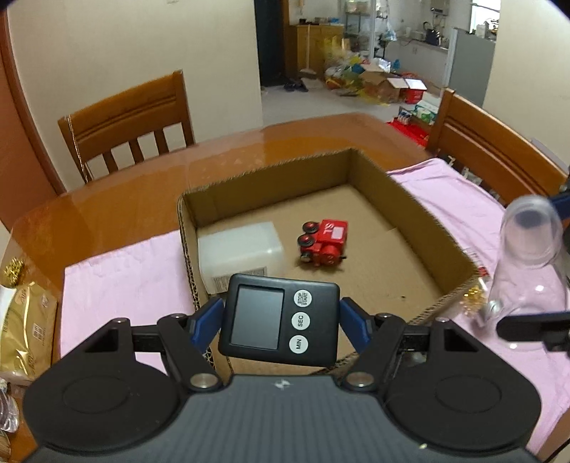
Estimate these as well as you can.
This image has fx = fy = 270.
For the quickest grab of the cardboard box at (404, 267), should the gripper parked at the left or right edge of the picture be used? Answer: right
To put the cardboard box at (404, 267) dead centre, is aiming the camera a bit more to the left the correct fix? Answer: no
